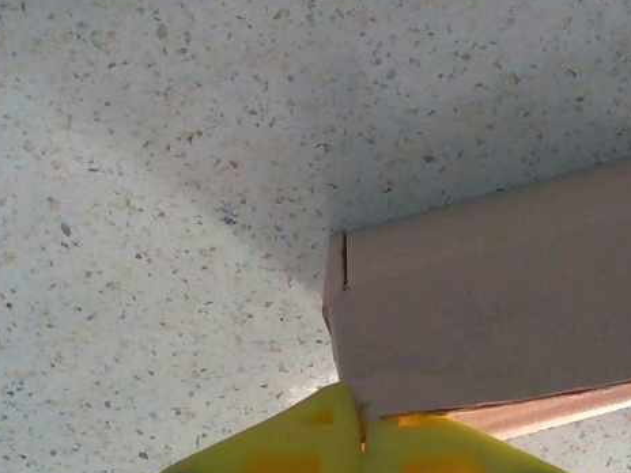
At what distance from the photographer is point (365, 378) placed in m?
0.09

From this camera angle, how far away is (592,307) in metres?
0.10

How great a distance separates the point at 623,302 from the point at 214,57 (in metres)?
0.16

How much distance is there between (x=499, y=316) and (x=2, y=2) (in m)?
0.20

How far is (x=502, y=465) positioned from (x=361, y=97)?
15.8 centimetres

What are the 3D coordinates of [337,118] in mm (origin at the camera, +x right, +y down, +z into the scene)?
(9, -45, 202)

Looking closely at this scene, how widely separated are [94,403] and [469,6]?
22.3 centimetres

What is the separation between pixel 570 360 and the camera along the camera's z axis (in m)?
0.09

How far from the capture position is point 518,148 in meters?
0.20

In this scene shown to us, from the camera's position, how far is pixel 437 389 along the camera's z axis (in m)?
0.09

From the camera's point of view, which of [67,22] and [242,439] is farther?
[67,22]

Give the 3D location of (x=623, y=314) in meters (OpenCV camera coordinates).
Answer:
(0.059, 0.015, 0.097)

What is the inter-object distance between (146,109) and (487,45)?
13.1 centimetres

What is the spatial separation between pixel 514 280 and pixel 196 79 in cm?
14.2

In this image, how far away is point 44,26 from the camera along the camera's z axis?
0.645 feet

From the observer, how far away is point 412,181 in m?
0.21

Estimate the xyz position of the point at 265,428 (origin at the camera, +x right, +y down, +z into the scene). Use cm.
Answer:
(-0.7, 2.7, 7.6)

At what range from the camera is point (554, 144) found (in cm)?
20.3

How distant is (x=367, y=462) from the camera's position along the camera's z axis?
6.6 cm

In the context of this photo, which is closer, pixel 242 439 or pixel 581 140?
pixel 242 439

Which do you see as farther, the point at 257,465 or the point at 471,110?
the point at 471,110
